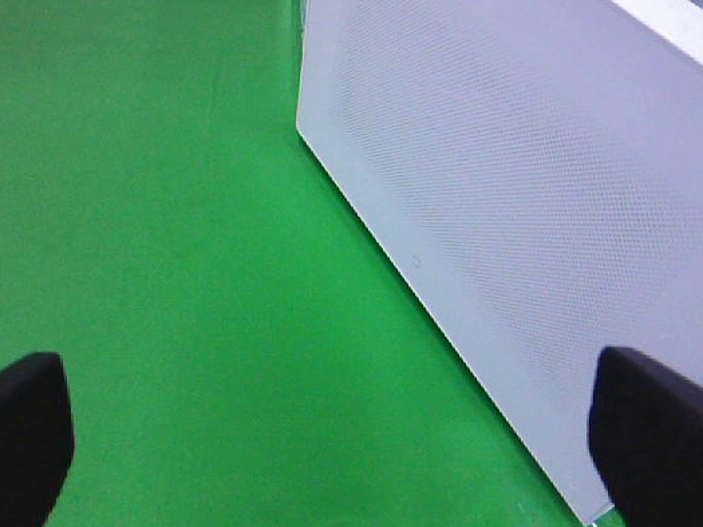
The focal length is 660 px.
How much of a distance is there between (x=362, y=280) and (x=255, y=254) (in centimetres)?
7.6

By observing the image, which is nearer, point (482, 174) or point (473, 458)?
point (482, 174)

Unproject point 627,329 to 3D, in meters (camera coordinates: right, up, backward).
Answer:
(0.107, -0.025, -0.263)

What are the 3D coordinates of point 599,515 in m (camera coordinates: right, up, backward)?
(0.119, -0.122, -0.333)

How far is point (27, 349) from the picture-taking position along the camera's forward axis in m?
0.395

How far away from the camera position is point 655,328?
0.818 feet

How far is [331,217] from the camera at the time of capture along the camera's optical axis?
484 mm

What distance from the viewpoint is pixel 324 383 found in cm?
39.8

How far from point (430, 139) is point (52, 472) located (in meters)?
0.266

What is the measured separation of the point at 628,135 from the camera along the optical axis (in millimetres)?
229

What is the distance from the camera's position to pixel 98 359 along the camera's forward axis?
1.297 feet

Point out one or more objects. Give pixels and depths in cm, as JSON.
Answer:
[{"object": "open door", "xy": [537, 190], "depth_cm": 28.1}]

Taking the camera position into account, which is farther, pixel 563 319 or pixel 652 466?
pixel 563 319

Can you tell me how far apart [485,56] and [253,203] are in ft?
0.808

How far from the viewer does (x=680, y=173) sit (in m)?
0.215

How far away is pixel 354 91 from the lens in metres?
0.403

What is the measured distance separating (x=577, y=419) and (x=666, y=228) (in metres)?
0.119

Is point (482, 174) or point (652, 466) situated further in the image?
point (482, 174)
